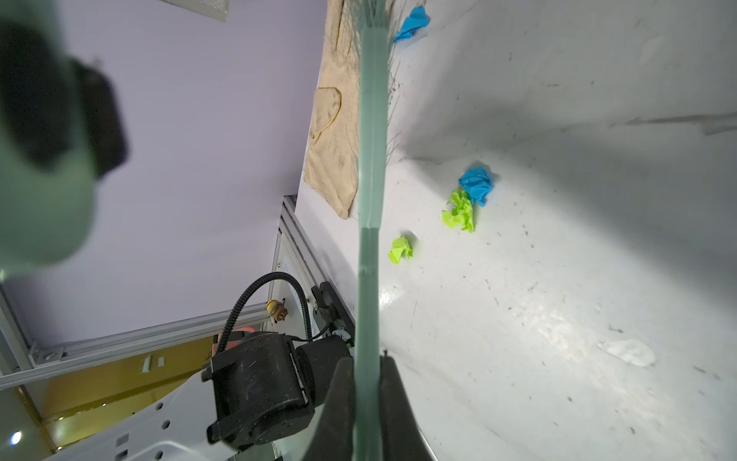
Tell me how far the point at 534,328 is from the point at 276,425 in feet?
0.691

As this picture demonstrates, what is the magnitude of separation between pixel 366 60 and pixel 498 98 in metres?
0.120

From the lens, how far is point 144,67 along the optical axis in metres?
0.338

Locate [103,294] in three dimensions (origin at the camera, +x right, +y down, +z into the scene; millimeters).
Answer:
(-449, 116, 447)

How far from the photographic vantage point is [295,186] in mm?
532

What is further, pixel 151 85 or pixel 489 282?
pixel 151 85

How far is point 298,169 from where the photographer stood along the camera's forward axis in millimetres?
514

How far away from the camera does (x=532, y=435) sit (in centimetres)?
16.0

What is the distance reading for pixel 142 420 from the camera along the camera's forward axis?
0.710ft

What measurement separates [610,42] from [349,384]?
0.599 feet

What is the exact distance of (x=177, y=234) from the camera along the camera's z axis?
0.464m

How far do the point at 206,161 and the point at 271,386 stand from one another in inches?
13.98

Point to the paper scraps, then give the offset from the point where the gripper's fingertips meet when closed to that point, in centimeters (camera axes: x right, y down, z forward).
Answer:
(467, 200), offset (7.3, -6.5, 8.6)

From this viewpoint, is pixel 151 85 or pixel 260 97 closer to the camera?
pixel 151 85

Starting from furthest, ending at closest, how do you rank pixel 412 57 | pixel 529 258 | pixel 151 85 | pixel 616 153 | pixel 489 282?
1. pixel 151 85
2. pixel 412 57
3. pixel 489 282
4. pixel 529 258
5. pixel 616 153

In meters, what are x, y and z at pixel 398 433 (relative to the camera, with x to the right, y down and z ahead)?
(0.008, 0.048, 0.062)

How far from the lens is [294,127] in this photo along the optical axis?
18.47 inches

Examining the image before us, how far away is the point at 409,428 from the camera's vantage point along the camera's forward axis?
64mm
